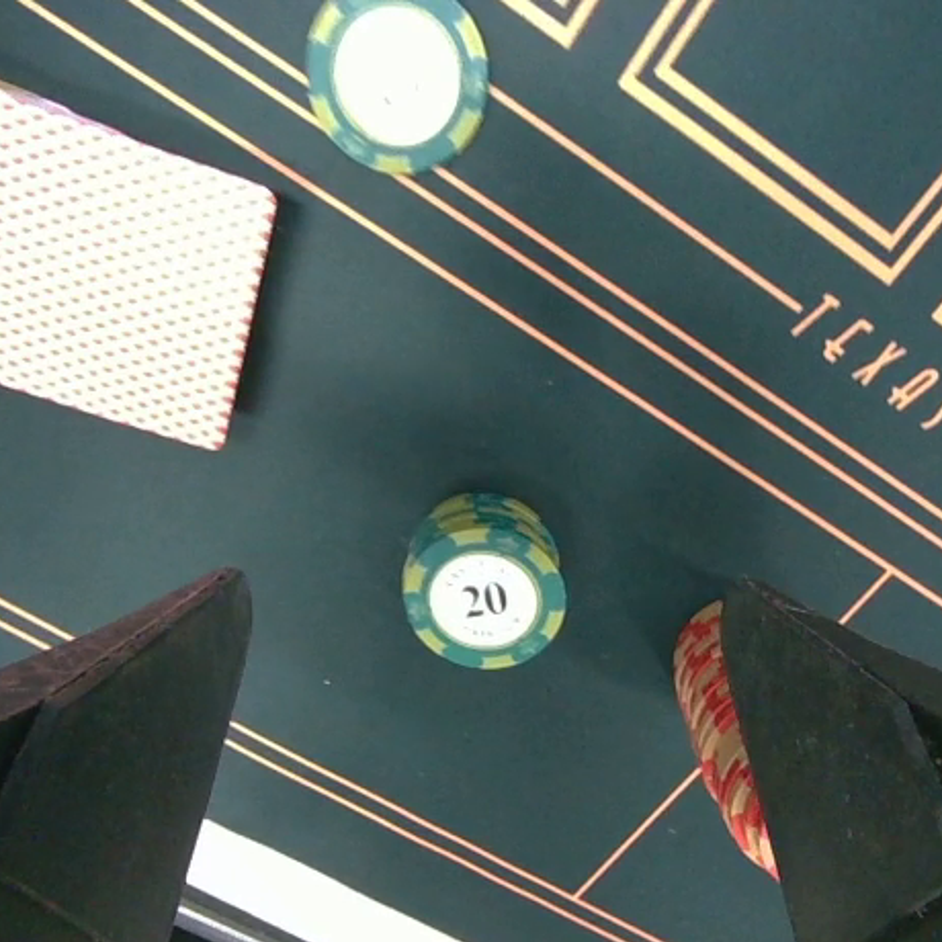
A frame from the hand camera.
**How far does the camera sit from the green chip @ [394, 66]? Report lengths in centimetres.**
17.2 centimetres

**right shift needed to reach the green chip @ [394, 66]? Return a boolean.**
false

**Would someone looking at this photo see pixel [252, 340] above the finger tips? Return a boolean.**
true

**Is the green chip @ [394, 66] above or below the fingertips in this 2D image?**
above

